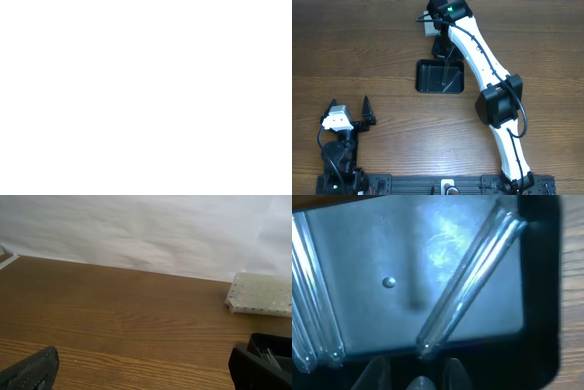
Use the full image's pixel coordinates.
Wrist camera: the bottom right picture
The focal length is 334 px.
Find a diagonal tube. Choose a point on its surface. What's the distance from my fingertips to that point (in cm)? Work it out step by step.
Where the fingertips would meet: at (417, 377), depth ≈ 9.9 cm
Diagonal tube: at (468, 280), depth ≈ 20.2 cm
Forward = object depth - fingertip depth = 20.2 - 9.9 = 10.3 cm
Right of the fingertips ≈ 3.1 cm
Down from the fingertips ≈ -2.7 cm
Total distance = √(forward² + right² + down²) = √(10.3² + 3.1² + (-2.7)²) = 11.1 cm
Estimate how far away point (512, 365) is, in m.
0.208
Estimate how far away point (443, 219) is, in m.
0.185
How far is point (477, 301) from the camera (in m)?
0.209
